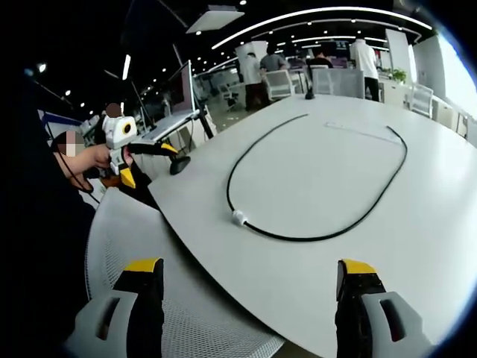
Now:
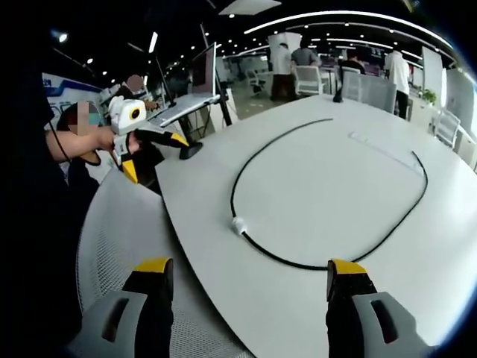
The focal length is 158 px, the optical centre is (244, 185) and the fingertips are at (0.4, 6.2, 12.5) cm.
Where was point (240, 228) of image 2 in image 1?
[241, 219]
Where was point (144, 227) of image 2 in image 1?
[147, 236]
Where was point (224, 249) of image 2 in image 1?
[228, 241]
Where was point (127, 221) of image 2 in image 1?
[130, 232]
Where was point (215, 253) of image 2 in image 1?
[221, 246]
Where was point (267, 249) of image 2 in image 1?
[270, 232]
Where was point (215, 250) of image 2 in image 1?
[220, 244]
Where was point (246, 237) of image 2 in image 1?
[248, 226]
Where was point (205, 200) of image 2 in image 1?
[202, 202]
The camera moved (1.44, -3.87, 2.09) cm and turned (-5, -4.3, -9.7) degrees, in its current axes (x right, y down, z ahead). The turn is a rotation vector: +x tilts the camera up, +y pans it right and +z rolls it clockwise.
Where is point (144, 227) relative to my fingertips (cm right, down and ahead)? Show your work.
In image 1: (147, 236)
Lens distortion: too large to triangulate
Depth by eye ≈ 27.4 cm
Right of the camera ≈ -20.9 cm
Down from the camera ≈ 8.9 cm
Offset = (right, down, depth) - fingertips = (-20.9, 8.9, 27.4) - (0.4, 6.2, 12.5) = (-21.3, 2.7, 14.9) cm
Would the fingertips close on that exact spot? no
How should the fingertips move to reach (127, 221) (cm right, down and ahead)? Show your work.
In image 1: (130, 232)
Lens distortion: too large to triangulate
Depth by eye ≈ 24.4 cm
Right of the camera ≈ -23.2 cm
Down from the camera ≈ 7.2 cm
Offset = (right, down, depth) - fingertips = (-23.2, 7.2, 24.4) - (0.4, 6.2, 12.5) = (-23.6, 1.0, 11.9) cm
Would the fingertips close on that exact spot? no
